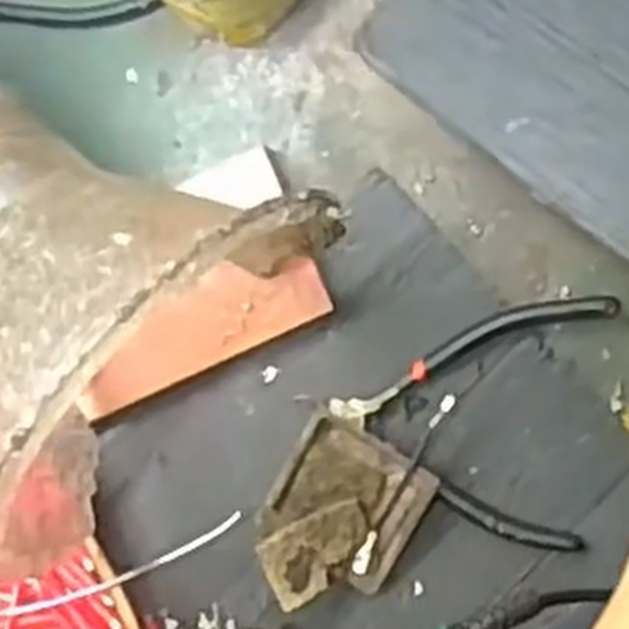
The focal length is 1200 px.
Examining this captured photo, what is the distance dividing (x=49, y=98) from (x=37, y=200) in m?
0.166

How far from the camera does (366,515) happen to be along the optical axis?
0.594 meters

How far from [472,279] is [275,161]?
116 millimetres

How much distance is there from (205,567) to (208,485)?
0.136 ft

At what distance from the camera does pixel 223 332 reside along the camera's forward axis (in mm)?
601

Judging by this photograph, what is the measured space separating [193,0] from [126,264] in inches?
6.23

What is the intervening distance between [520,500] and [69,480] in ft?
0.712

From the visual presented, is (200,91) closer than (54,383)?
No

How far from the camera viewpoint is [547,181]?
1.839ft

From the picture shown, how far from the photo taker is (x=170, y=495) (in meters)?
0.633

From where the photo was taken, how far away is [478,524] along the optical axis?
0.583 m

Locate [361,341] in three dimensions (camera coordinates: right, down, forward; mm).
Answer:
(24, 13, 605)

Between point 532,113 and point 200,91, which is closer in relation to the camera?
point 532,113

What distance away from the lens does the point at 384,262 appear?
0.604m

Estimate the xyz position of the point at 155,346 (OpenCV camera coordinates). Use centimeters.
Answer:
(-7.9, 1.5, 60.5)

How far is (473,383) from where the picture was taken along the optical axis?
59.2cm

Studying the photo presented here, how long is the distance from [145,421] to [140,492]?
3.7 cm

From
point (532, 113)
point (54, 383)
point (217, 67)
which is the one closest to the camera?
point (54, 383)

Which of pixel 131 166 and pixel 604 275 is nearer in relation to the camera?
pixel 604 275

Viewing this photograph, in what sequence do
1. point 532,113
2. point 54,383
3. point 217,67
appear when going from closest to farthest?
point 54,383, point 532,113, point 217,67

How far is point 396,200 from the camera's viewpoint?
604 millimetres

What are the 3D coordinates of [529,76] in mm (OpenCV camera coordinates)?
(104, -115, 569)

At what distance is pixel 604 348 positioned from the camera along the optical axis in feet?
1.896
